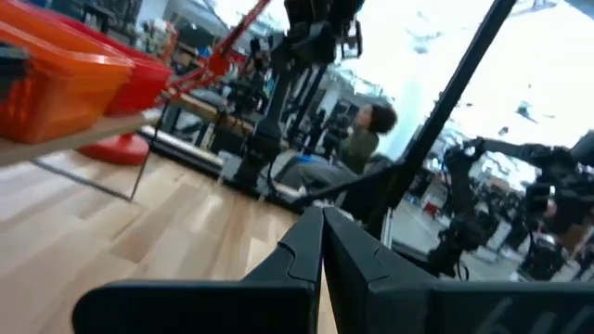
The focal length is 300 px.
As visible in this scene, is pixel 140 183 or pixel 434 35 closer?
pixel 140 183

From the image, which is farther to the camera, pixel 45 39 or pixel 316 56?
pixel 316 56

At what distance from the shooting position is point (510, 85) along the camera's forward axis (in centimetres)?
419.9

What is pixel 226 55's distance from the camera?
637 mm

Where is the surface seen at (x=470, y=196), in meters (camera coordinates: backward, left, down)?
(-0.836, -0.479, 0.074)

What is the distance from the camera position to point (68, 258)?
0.321m

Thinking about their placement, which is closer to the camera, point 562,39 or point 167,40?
point 562,39

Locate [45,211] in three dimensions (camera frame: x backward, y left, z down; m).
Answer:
(-0.370, 0.315, 0.053)

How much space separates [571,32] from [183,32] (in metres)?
5.584

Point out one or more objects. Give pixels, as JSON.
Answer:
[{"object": "person", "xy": [367, 131]}]

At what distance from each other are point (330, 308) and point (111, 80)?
1.348 ft

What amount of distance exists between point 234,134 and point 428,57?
3.955 m

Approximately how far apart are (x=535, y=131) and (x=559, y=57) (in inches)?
38.87

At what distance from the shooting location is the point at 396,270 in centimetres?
6.2

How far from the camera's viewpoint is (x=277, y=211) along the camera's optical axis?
2.375 feet

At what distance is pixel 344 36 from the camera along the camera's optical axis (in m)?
0.498

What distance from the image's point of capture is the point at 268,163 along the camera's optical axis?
78.1 centimetres

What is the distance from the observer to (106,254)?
351mm
